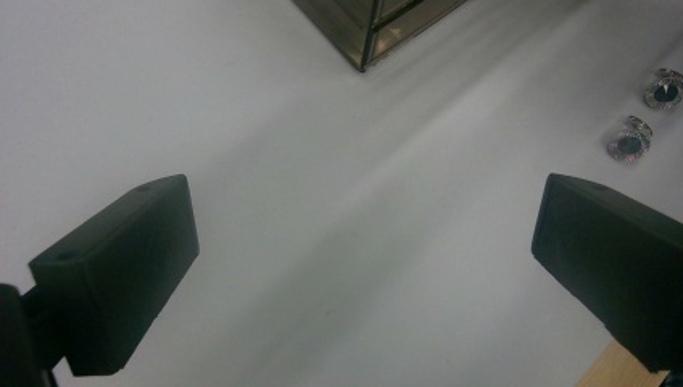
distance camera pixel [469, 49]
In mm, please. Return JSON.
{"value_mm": 222}
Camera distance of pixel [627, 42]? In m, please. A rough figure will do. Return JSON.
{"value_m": 0.23}
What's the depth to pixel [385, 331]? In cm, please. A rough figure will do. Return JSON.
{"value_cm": 17}
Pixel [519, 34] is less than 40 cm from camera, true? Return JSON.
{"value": true}
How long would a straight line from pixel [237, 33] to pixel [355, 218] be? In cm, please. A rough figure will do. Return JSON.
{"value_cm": 14}
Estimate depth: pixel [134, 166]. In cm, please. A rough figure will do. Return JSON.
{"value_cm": 19}
